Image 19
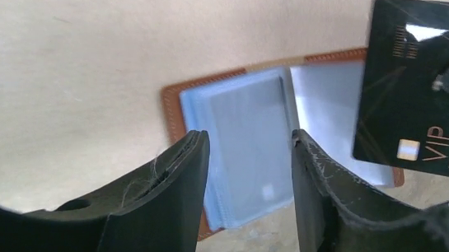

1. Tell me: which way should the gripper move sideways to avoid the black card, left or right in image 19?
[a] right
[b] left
b
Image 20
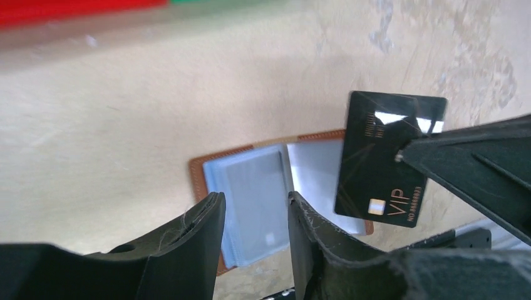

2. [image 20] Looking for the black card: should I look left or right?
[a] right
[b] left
a
